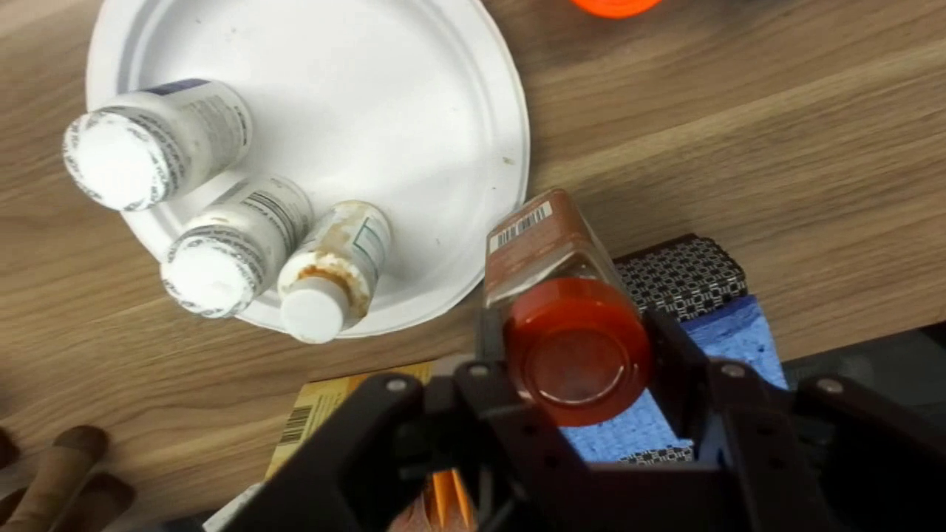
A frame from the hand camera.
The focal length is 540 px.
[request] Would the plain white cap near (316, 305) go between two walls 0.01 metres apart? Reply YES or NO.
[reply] NO
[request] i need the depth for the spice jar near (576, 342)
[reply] 0.149 metres
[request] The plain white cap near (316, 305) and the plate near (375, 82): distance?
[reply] 0.122 metres
